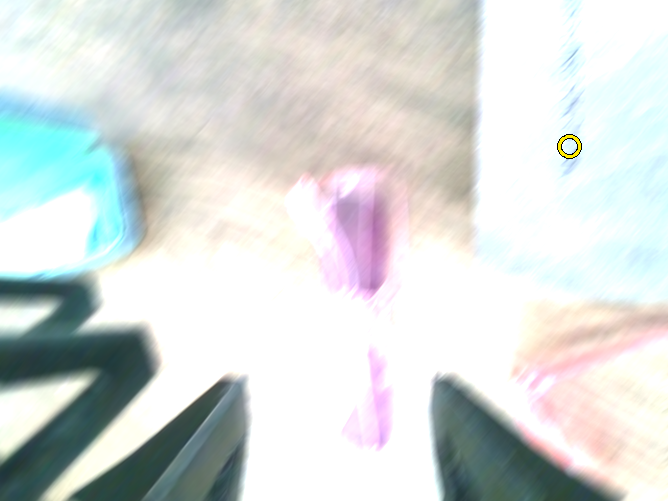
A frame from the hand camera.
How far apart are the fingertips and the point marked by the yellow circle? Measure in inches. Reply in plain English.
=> It measures 4.8 in.
